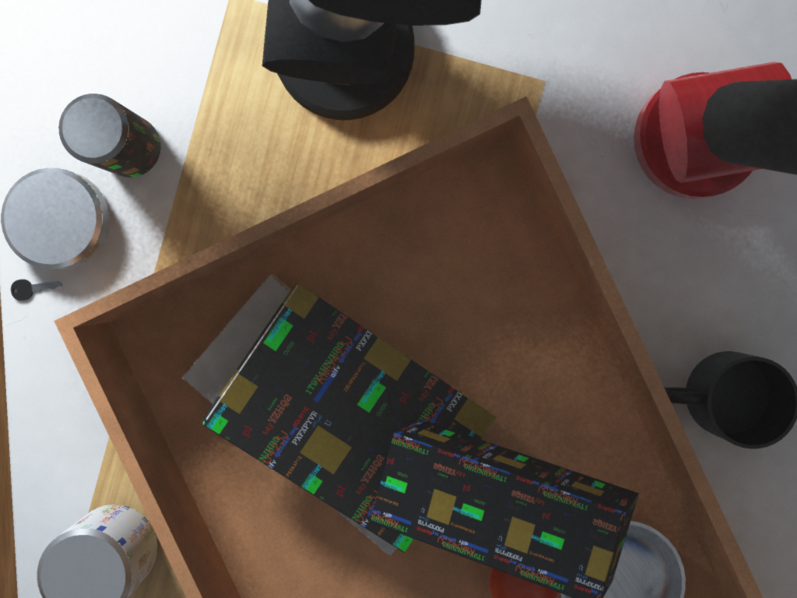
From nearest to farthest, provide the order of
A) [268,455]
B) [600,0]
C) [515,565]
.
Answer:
1. [515,565]
2. [268,455]
3. [600,0]

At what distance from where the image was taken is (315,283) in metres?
1.052

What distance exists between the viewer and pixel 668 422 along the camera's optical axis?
3.073ft

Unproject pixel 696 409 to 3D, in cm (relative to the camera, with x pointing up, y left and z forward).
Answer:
(-9.3, -24.9, 102.2)

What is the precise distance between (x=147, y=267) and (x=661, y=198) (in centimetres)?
44.7

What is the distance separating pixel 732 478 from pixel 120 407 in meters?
0.522

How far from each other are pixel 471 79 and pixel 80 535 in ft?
1.624

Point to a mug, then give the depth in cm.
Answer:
(740,399), 105.3 cm

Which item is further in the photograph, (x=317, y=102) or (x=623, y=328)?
(x=317, y=102)

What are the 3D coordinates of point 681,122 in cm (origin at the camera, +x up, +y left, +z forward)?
(13.2, -21.1, 91.2)

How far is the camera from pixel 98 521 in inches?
38.64

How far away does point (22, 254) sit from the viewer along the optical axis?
1020mm

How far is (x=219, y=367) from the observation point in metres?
1.019

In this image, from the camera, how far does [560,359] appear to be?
41.46 inches

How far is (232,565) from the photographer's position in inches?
41.57

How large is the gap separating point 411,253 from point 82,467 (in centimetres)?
33.9

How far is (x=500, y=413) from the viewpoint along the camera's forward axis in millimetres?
1054

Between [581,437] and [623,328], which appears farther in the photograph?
[581,437]
